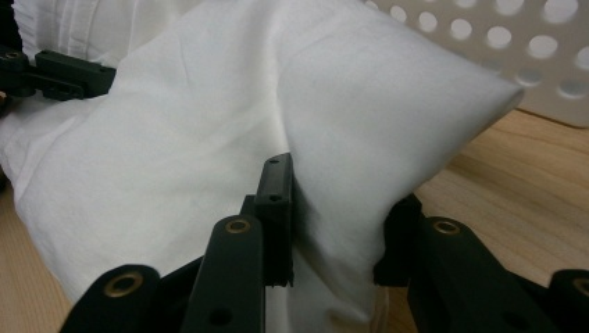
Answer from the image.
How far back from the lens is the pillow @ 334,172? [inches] About 3.4 inches
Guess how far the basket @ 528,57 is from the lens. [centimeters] About 12.1 centimeters
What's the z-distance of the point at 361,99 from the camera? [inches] About 3.2 inches
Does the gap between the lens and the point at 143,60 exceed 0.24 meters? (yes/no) No
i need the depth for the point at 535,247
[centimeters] About 11.1 centimeters
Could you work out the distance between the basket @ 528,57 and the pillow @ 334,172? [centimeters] About 10.2 centimeters
